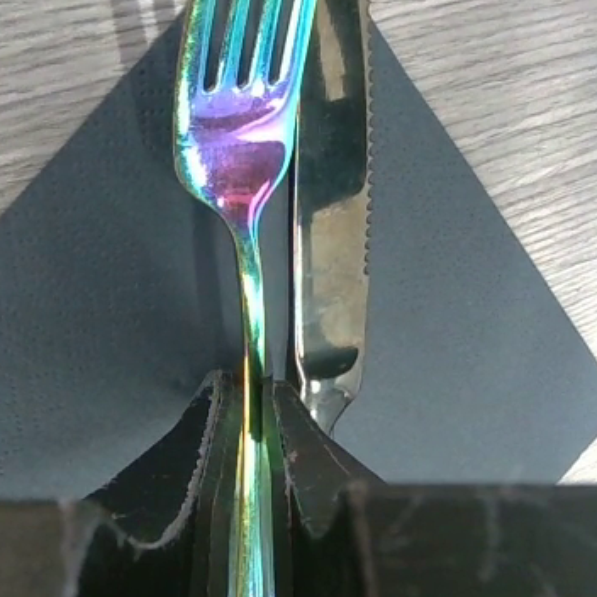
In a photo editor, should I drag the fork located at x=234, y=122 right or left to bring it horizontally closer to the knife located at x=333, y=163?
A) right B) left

A)

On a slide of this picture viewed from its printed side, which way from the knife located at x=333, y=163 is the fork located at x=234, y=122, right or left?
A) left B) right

A)

